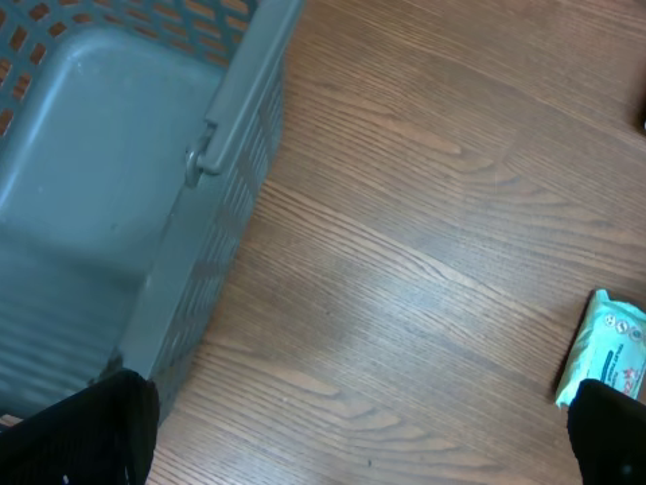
What's the z-distance of the spot at pixel (170,460) from the camera? (Unit: meters) -> Roughly 0.434 metres from the viewpoint.
What's the z-distance of the spot at pixel (364,433) from the camera? (Unit: meters) -> Roughly 0.433 metres from the viewpoint.
What's the z-distance of the spot at pixel (520,287) from the camera? (Unit: meters) -> Roughly 0.444 metres from the viewpoint.
